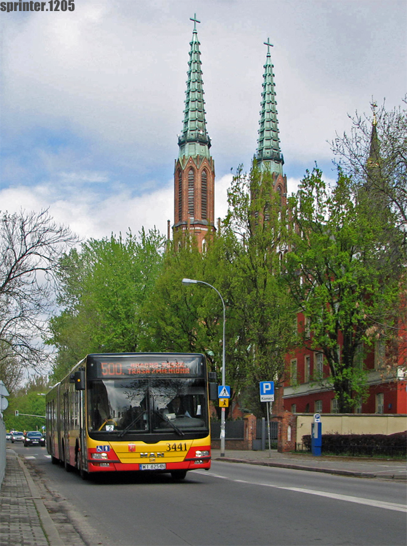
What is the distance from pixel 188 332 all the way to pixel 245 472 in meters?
22.7

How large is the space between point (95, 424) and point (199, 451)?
2260 mm

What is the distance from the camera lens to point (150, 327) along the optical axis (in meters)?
44.9

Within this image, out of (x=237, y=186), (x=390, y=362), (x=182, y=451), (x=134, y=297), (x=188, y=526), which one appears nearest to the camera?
(x=188, y=526)

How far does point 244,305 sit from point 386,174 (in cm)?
1645

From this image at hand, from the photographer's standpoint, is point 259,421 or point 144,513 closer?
point 144,513

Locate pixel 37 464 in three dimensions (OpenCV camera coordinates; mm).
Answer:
(-6228, 7166, 28406)

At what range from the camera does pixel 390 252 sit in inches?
963

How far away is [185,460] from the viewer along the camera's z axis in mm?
15883

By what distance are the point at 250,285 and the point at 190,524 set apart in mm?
31341

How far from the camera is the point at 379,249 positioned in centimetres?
2562

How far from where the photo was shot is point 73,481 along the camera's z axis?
17.8m

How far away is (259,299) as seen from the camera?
39.2 metres

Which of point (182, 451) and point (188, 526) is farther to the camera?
point (182, 451)

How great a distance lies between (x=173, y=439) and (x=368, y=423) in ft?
61.7

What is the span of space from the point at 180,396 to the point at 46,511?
614cm

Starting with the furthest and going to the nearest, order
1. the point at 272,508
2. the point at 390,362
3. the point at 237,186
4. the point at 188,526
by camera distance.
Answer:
the point at 237,186
the point at 390,362
the point at 272,508
the point at 188,526

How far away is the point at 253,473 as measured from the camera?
20891 mm

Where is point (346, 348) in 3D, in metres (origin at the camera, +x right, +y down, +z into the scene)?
(7.60, 4.03, 40.31)

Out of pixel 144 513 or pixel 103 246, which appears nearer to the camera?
pixel 144 513

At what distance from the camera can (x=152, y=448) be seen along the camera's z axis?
15.7m

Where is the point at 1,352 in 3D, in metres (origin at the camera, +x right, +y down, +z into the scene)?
(-9.91, 3.90, 37.25)

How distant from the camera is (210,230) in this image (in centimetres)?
4716
